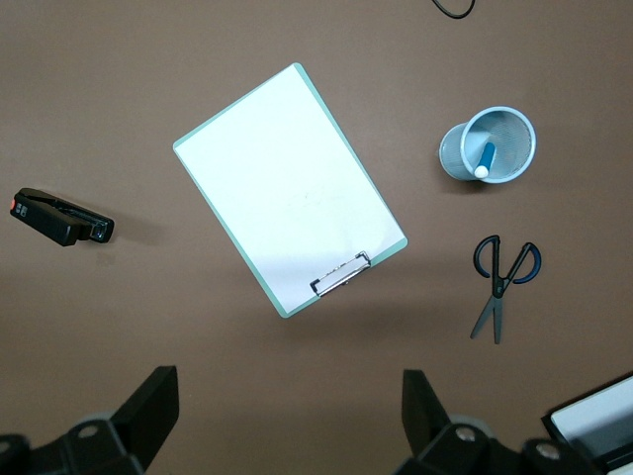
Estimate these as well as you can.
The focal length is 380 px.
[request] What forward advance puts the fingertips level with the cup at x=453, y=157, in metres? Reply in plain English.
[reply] Depth-wise, along the approach, the cup at x=453, y=157 lies in front of the fingers by 0.343 m.
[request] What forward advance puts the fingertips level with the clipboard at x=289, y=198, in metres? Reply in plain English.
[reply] Depth-wise, along the approach, the clipboard at x=289, y=198 lies in front of the fingers by 0.410 m.
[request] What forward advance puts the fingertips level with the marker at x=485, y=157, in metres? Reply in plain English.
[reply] Depth-wise, along the approach, the marker at x=485, y=157 lies in front of the fingers by 0.322 m.
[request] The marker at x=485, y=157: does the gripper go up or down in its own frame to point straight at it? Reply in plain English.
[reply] To aim directly at the marker at x=485, y=157, the end effector must shift, in its own frame, up.
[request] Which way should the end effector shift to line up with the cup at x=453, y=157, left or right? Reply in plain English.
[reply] Measured against the claw, the cup at x=453, y=157 lies right.
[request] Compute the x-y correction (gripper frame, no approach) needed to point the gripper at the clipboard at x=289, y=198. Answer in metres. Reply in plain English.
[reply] The in-plane displacement from the gripper axis to the clipboard at x=289, y=198 amounts to 0.029 m to the left and 0.073 m up.
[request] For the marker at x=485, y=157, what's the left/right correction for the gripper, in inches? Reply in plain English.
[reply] For the fingers to line up with the marker at x=485, y=157, the hand should shift 8.6 in to the right.
